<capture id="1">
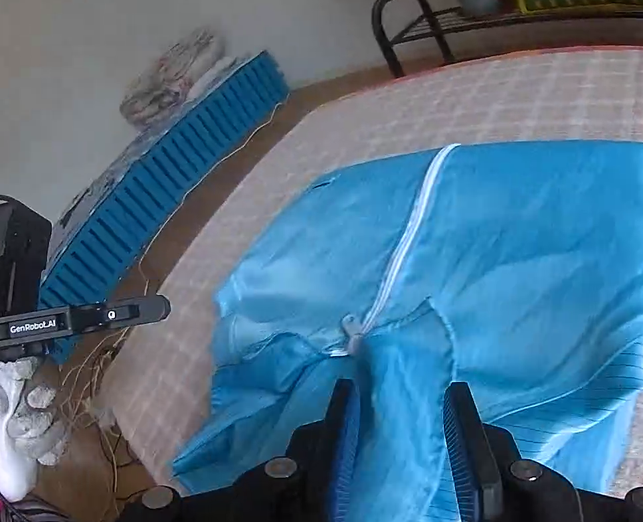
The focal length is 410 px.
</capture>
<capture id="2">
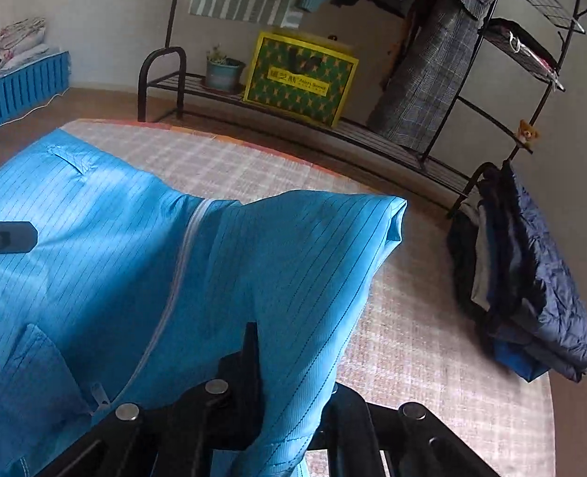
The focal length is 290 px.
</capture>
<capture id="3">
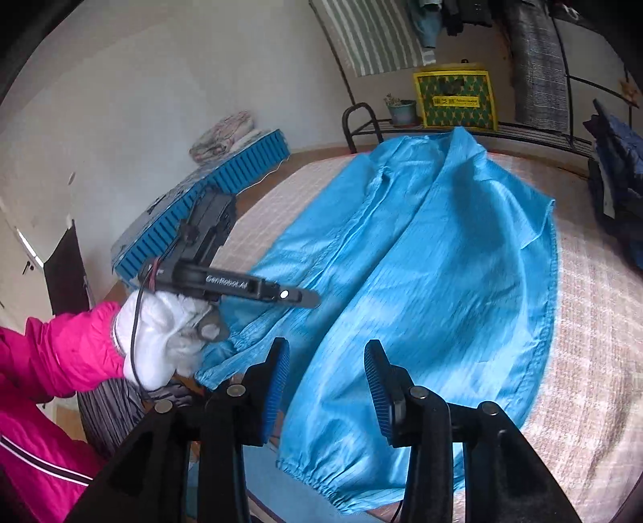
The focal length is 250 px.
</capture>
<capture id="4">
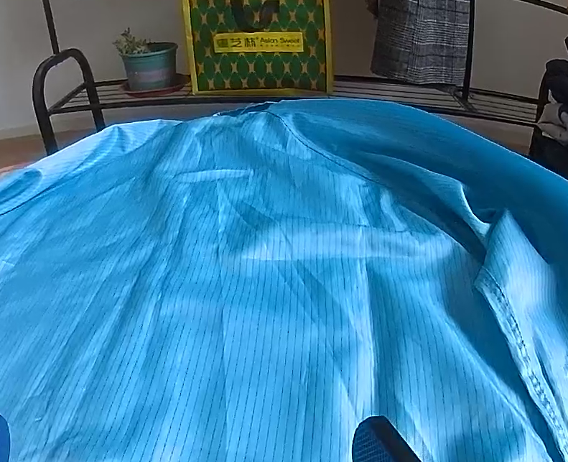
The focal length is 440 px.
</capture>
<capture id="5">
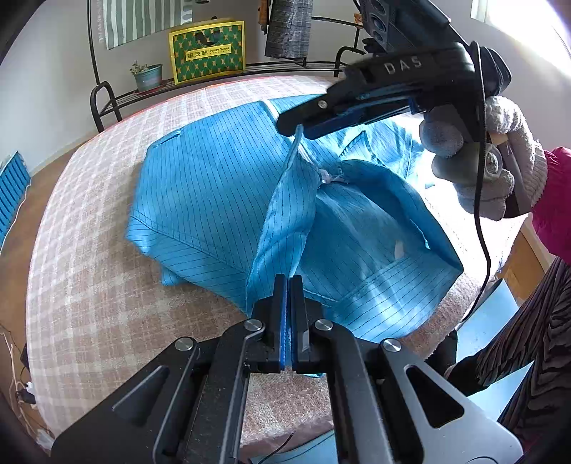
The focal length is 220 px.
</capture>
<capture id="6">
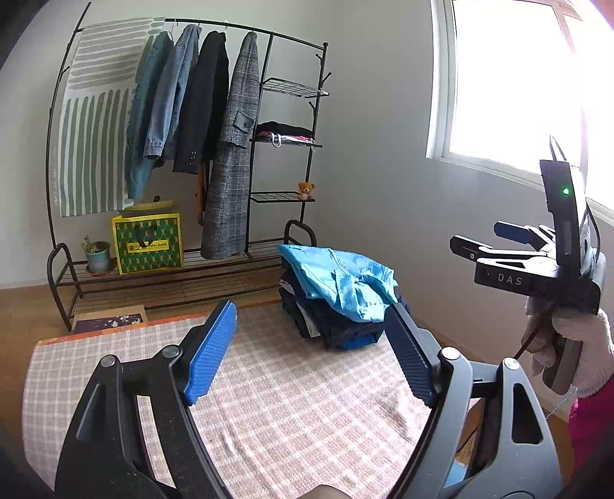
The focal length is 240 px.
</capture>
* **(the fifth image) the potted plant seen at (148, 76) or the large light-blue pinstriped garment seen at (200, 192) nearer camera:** large light-blue pinstriped garment
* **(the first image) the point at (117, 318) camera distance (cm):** 25
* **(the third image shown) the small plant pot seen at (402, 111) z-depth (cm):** 91
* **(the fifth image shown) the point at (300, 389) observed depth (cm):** 13
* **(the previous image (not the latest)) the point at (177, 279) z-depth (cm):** 17
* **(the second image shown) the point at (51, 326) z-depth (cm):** 12
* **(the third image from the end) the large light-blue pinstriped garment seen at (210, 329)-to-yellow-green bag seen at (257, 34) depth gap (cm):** 64
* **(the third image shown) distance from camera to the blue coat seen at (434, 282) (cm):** 27
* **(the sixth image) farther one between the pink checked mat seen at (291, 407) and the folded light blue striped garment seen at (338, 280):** folded light blue striped garment
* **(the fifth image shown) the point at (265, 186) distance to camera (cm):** 19
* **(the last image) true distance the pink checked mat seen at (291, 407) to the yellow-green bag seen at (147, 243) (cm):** 89
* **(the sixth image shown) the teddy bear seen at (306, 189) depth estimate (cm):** 132
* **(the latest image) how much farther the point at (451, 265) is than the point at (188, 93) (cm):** 39
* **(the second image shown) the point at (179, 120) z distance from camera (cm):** 117
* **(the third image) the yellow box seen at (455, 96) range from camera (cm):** 67
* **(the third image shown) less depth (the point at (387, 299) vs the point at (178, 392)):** point at (387, 299)
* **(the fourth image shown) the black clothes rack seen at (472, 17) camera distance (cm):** 88
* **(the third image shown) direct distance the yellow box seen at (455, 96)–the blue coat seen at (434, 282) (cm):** 92
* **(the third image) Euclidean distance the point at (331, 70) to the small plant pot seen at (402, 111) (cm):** 78
